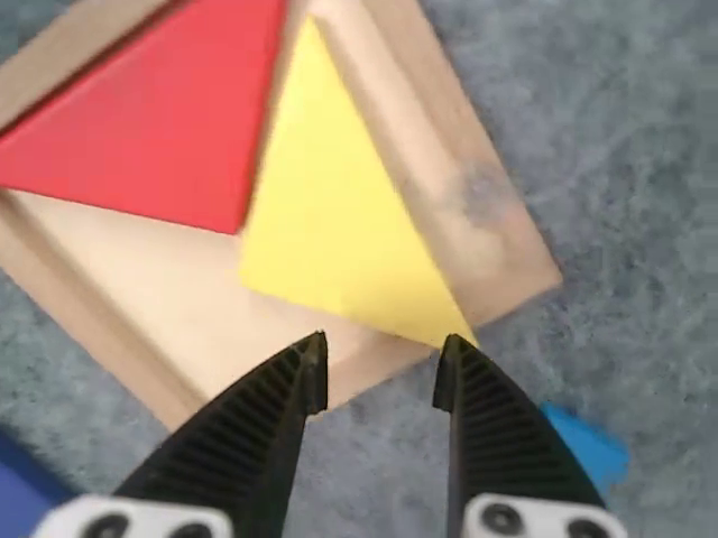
### I'd like the distance from the camera to the spot at (147, 224).
1: 35.2 cm 2: 163.9 cm 3: 98.1 cm 4: 58.7 cm
1

### How far is the spot at (255, 109) from me, looking through this camera?
1: 30.7 cm 2: 47.4 cm 3: 19.9 cm 4: 73.1 cm
1

### What's the difference between how far the spot at (219, 261) is and how far the spot at (267, 47) is from the camera?
1: 2.6 cm 2: 4.0 cm 3: 10.0 cm 4: 6.4 cm
4

### Measure the spot at (255, 109) to the spot at (267, 47), straight line.
1: 5.3 cm 2: 3.5 cm
2

### How far does the spot at (645, 64) lie from the point of view of this shot?
1: 63.3 cm 2: 16.0 cm 3: 8.0 cm 4: 31.8 cm
4

